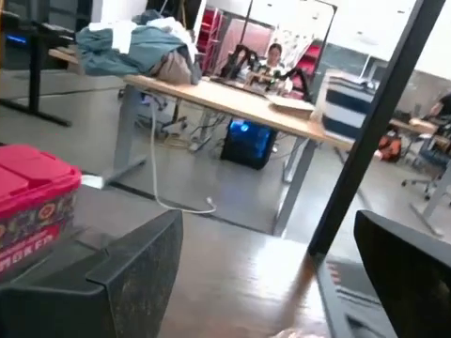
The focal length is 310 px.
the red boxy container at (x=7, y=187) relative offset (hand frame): Left: 105 mm, up: 7 mm, forward: 15 mm.
